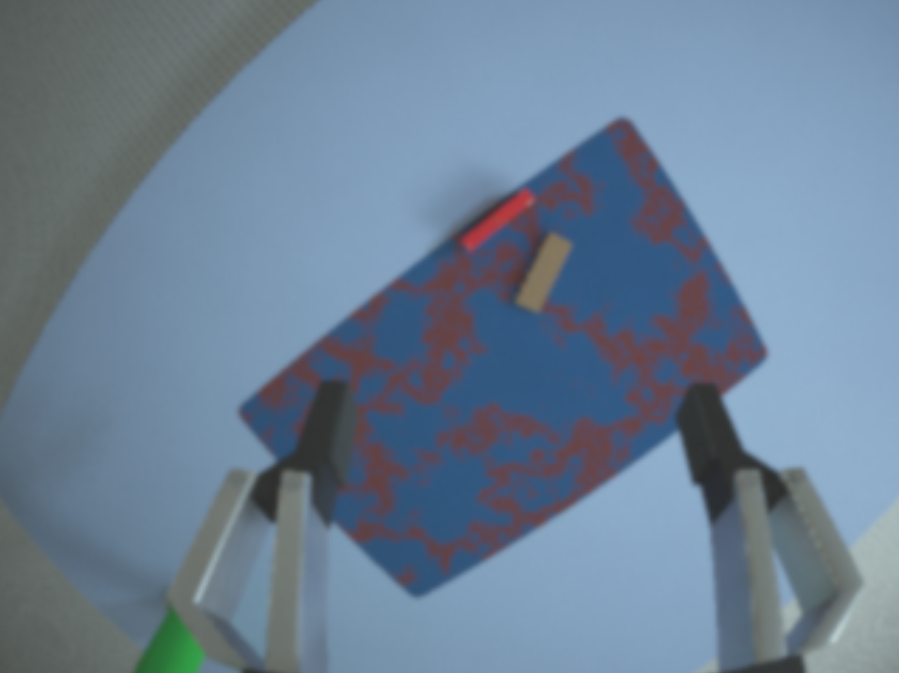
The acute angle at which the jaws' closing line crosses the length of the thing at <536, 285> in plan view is 65°.
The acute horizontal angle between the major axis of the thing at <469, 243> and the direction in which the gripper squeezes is 40°.
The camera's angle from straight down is 13°.
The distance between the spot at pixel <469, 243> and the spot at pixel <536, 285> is 7.4 centimeters.
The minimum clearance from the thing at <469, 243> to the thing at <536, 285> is 3.2 centimeters.
